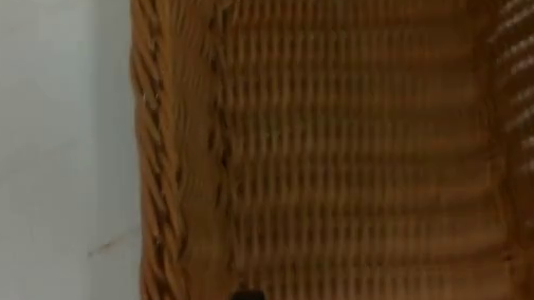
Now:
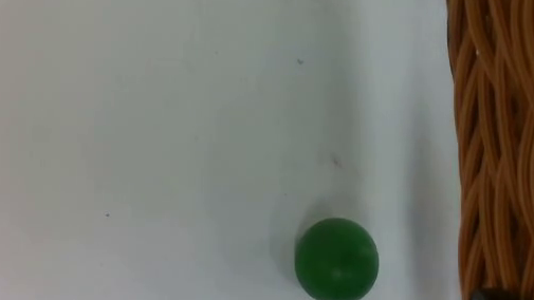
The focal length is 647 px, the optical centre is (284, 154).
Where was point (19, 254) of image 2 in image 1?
out of view
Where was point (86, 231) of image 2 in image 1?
out of view
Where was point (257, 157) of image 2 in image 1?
out of view
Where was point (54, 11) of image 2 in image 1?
out of view
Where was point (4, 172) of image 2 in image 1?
out of view
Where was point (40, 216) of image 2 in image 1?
out of view
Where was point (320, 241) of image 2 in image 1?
out of view
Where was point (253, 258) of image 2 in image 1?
out of view
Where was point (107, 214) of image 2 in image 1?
out of view
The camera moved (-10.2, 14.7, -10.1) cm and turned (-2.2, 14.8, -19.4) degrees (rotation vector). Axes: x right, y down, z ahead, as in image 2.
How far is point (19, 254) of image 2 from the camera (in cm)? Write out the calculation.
Same point in image 1: out of view, so can't triangulate
Depth by eye ≈ 28.8 cm
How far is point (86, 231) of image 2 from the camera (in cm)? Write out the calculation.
Same point in image 1: out of view, so can't triangulate
Depth by eye ≈ 30.1 cm
